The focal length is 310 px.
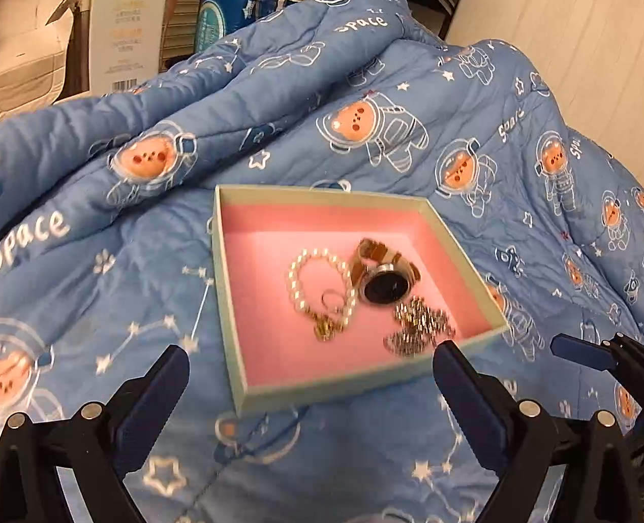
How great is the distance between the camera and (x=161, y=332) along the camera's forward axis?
17.1 cm

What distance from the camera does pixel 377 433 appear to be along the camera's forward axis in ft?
0.559

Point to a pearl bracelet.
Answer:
[300, 278]

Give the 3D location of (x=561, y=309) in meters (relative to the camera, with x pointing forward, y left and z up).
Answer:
(0.321, -0.318, -0.065)

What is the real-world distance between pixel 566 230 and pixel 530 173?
139 millimetres

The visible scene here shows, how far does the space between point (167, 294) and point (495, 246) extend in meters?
0.380

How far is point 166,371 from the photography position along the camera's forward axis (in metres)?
0.087

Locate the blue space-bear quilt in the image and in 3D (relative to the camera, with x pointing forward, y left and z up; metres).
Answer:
(58, 270), at (0.153, 0.175, -0.007)

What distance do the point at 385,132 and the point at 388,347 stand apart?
20.2cm

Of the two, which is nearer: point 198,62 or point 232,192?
point 232,192

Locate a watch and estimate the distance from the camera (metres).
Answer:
(384, 282), 0.230 metres

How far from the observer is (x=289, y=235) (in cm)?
26.9

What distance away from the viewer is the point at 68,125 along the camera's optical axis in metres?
0.157

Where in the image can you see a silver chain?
[417, 329]

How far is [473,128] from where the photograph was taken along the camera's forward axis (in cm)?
31.5

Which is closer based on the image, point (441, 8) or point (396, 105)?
point (396, 105)

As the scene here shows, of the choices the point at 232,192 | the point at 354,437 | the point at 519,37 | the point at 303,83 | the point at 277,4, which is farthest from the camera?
the point at 519,37

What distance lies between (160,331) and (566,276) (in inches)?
20.70

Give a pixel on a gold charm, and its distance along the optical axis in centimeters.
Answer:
[325,328], 21.6 centimeters

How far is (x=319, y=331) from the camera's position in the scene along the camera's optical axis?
0.213 metres

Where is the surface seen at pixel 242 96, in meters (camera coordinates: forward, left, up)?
(0.243, 0.070, 0.147)

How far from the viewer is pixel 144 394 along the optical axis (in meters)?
0.073
